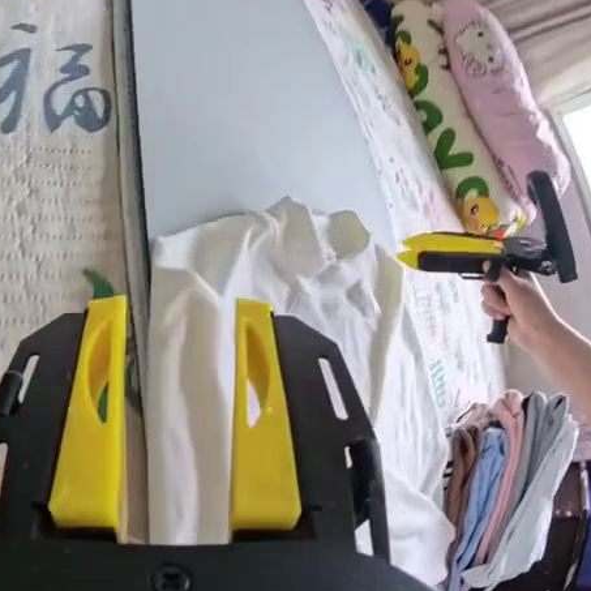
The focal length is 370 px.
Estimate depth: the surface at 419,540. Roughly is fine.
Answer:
17 inches.
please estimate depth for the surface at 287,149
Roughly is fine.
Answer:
15 inches.
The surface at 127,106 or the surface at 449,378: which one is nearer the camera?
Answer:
The surface at 127,106.
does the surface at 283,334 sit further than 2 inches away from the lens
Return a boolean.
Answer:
True
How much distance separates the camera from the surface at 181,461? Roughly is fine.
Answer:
8 inches.
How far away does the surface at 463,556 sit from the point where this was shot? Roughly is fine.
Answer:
23 inches.
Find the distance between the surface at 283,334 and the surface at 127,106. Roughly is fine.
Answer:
10 inches.
